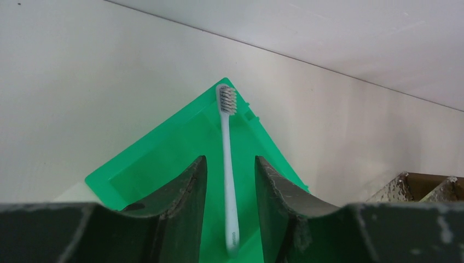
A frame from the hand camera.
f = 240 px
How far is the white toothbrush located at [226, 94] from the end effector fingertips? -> approx. 0.048 meters
